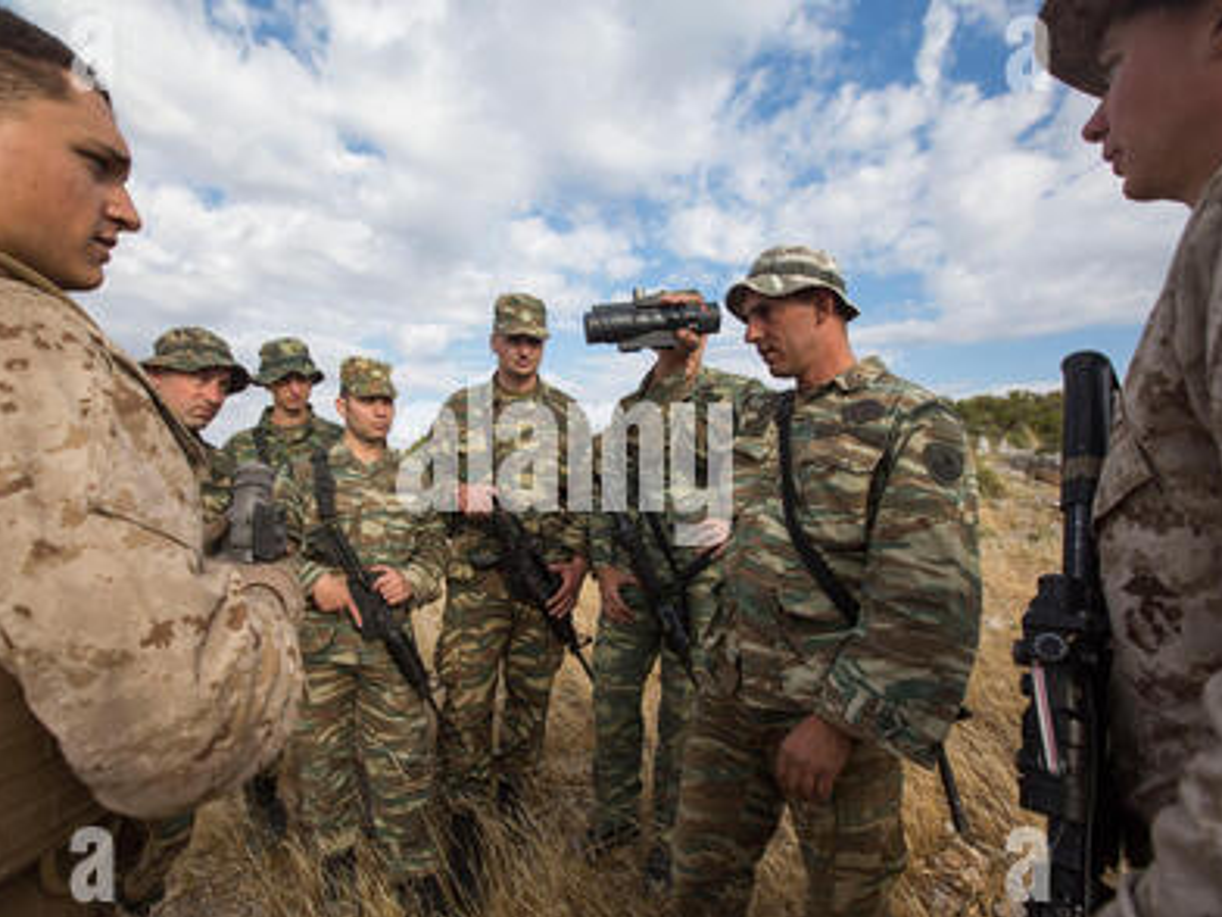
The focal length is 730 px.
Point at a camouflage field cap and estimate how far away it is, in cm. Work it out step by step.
Location: (793, 276)
Opposite edges: (731, 288), (840, 272)
Apparent size = √((840 - 731)² + (288 - 272)²) = 110 px
True size ≈ 22.1 cm
Distance = focal length × true size / apparent size = 730 × 22.1 / 110 = 146.7 cm
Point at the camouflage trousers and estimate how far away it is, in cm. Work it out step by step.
Location: (625, 715)
Opposite edges: (628, 824), (640, 591)
Apparent size = √((640 - 628)² + (824 - 591)²) = 233 px
True size ≈ 71.4 cm
Distance = focal length × true size / apparent size = 730 × 71.4 / 233 = 223.7 cm
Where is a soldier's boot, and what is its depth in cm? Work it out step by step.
Location: (466, 859)
Opposite edges: (462, 812), (469, 909)
Apparent size = √((469 - 462)² + (909 - 812)²) = 97 px
True size ≈ 29.3 cm
Distance = focal length × true size / apparent size = 730 × 29.3 / 97 = 220.5 cm
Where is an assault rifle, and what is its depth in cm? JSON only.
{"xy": [1070, 678], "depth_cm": 88.6}
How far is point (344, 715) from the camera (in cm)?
225.5
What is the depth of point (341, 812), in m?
2.193
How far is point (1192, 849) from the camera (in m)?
0.618
